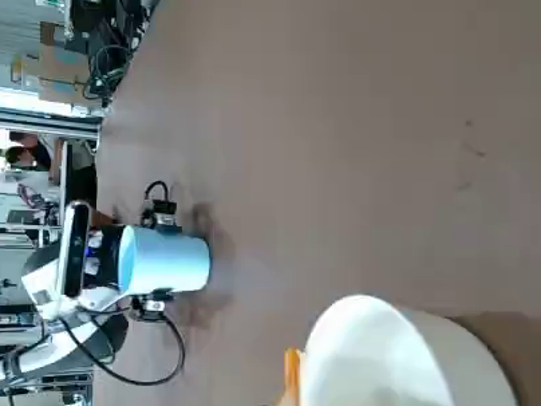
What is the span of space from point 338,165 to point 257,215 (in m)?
0.13

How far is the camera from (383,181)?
0.29 m

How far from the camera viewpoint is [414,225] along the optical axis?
0.26 meters

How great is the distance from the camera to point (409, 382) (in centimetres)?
24.0

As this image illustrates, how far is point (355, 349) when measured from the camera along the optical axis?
25.0 cm

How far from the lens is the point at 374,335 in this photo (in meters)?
0.24

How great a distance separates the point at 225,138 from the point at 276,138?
5.06 inches

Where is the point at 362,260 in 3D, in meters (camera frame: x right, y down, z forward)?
(0.054, 0.034, 0.303)

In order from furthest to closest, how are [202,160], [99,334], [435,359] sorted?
[99,334]
[202,160]
[435,359]

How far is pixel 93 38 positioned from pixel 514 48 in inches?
50.50

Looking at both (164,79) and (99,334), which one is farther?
(164,79)

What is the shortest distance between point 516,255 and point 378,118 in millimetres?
125

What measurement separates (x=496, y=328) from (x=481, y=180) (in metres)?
0.07

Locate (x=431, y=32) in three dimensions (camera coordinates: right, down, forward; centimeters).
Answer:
(8.1, -8.5, 26.3)

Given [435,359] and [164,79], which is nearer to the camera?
[435,359]

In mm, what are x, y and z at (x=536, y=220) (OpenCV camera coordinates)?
(104, 7, 195)

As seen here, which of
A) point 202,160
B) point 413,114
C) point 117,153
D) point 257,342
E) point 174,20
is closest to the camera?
point 413,114

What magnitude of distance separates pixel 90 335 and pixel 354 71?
0.56 m

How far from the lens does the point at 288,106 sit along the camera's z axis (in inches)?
16.22

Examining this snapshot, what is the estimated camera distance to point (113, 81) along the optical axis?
1297 millimetres

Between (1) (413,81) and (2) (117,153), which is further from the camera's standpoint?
(2) (117,153)

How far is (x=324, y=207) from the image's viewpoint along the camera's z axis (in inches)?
13.73

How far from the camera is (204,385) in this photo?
559 mm
